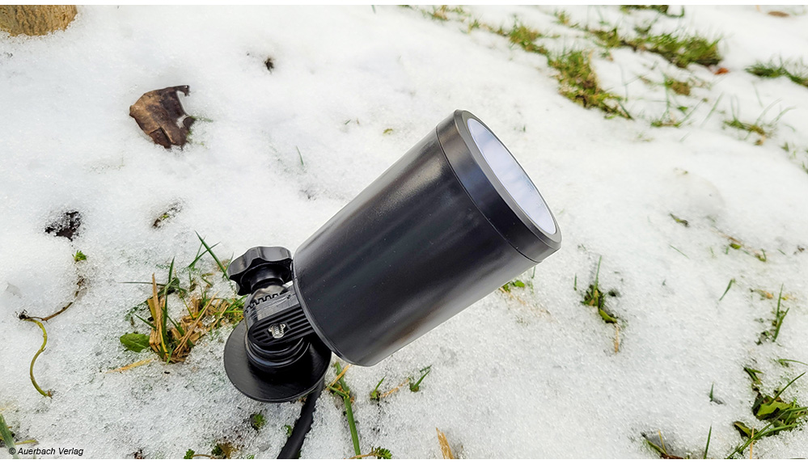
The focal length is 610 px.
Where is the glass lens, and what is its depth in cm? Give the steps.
Pixel: (512, 176)
Edges: (469, 119), (554, 233)
Apparent size = √((554 - 469)² + (233 - 119)²) = 142 px
Real size ≈ 5.9 cm
Depth = focal length × real size / apparent size = 610 × 5.9 / 142 = 25.3 cm
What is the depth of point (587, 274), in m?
0.401
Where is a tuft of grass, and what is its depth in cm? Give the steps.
Pixel: (195, 307)
Edges: (135, 351), (226, 275)
Apparent size = √((226 - 135)² + (351 - 275)²) = 119 px
Real size ≈ 6.6 cm
Depth = focal length × real size / apparent size = 610 × 6.6 / 119 = 33.8 cm
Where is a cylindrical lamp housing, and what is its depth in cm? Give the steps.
Pixel: (422, 242)
Edges: (313, 326), (522, 169)
Apparent size = √((522 - 313)² + (326 - 169)²) = 261 px
Real size ≈ 10.5 cm
Depth = focal length × real size / apparent size = 610 × 10.5 / 261 = 24.5 cm
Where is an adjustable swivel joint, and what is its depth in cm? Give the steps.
Pixel: (272, 331)
Edges: (258, 246), (284, 400)
Apparent size = √((284 - 258)² + (400 - 246)²) = 156 px
Real size ≈ 7.6 cm
Depth = focal length × real size / apparent size = 610 × 7.6 / 156 = 29.7 cm
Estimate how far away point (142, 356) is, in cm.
32.5
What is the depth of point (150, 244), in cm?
36.2
